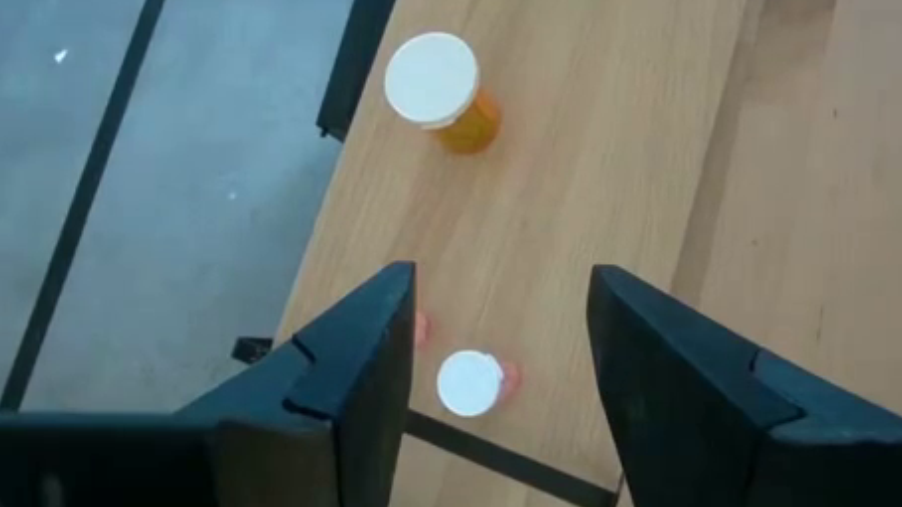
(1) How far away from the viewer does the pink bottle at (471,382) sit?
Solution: Approximately 27.3 cm
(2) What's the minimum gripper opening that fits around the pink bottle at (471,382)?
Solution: Approximately 3.0 cm
